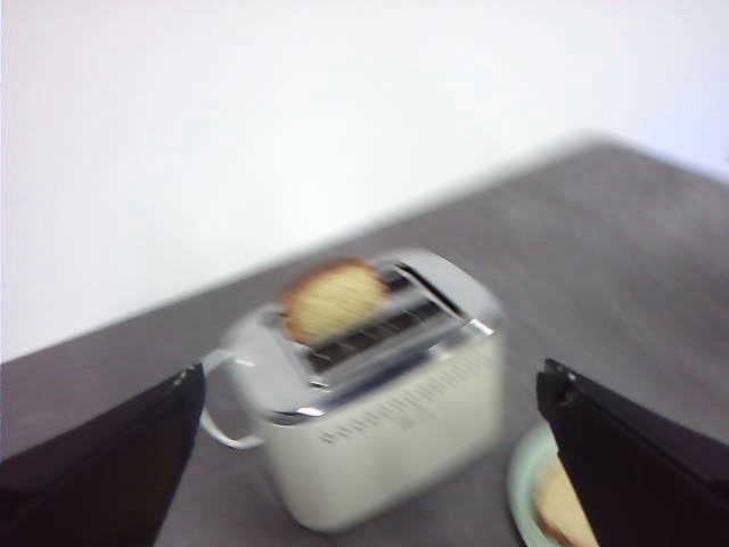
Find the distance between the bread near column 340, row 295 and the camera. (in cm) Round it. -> 50 centimetres.
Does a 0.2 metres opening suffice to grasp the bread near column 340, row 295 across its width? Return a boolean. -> True
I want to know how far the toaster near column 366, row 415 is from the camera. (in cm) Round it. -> 44 centimetres.
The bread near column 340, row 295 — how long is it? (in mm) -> 104 millimetres.
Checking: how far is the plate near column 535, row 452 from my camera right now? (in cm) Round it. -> 9 centimetres.
